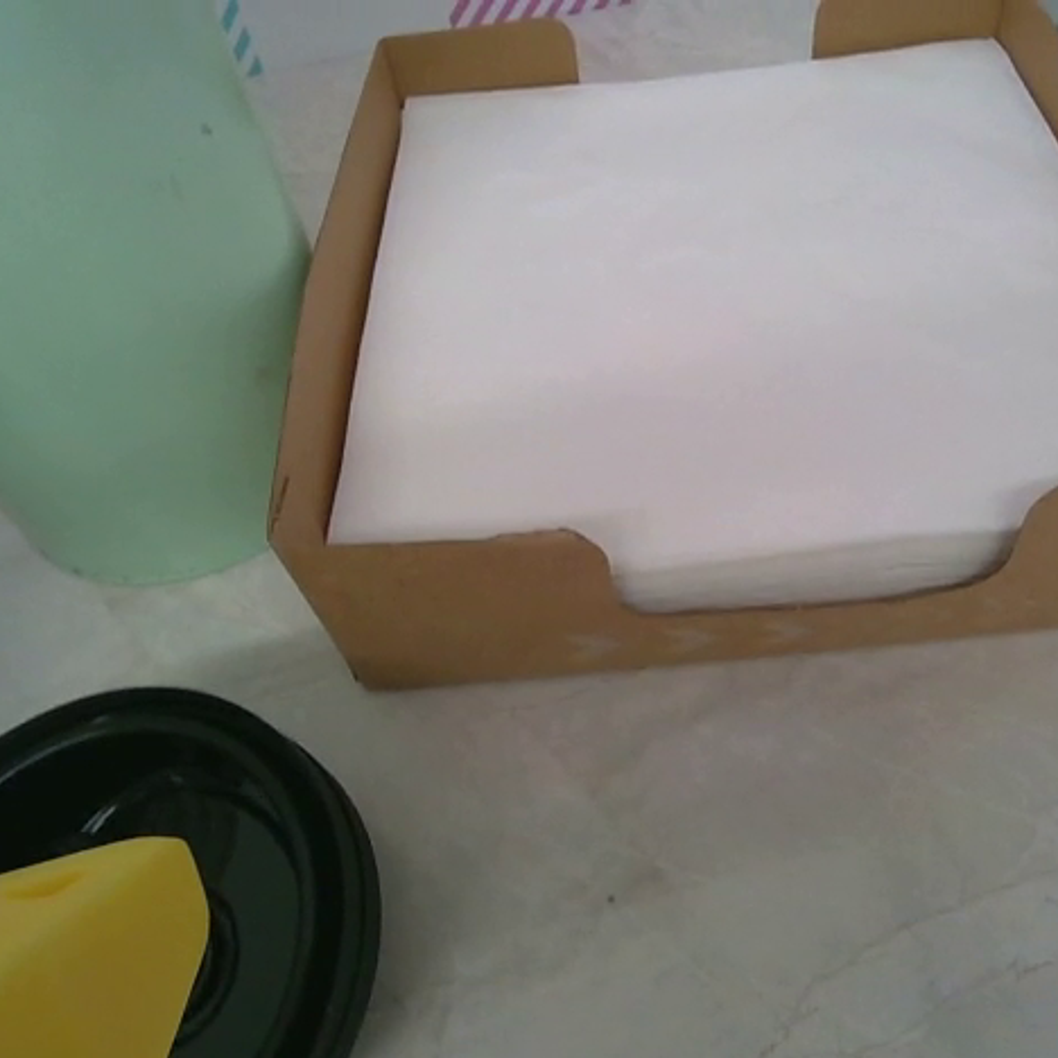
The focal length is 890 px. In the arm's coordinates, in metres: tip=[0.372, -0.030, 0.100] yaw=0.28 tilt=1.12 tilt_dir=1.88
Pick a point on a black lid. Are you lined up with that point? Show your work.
Black lid: at (134, 762)
Spot straight below the gripper: (674, 1032)
Offset right in the image ≈ -0.104 m
Offset up in the image ≈ 0.044 m
Image right, in the arm's axes = (cos(yaw), sin(yaw)) = (cos(0.28), sin(0.28)) = (0.961, 0.276)
Image up, in the arm's axes = (-sin(yaw), cos(yaw)) = (-0.276, 0.961)
Move = offset right * image right + offset up * image up = -0.104 * (0.961, 0.276) + 0.044 * (-0.276, 0.961) = (-0.112, 0.014) m
Target = tip + move = (0.372, -0.030) + (-0.112, 0.014) = (0.260, -0.016) m
Length of the move = sqrt((-0.112)^2 + 0.014^2) = 0.113 m
Lined up (within 0.02 m)? 0.113 >= 0.02, so no
